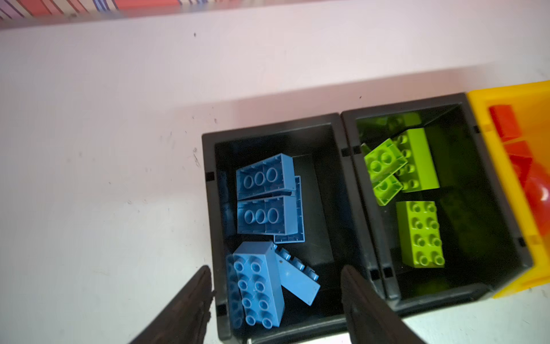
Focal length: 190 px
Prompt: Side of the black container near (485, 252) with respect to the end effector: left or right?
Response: right

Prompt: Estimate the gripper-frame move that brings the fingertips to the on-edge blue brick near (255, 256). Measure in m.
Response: left 0.017 meters / down 0.045 meters / forward 0.052 meters

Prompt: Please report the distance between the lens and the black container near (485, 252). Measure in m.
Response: about 0.172 meters

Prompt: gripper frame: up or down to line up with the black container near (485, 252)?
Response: down

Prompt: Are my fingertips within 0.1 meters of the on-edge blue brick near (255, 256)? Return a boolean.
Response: true

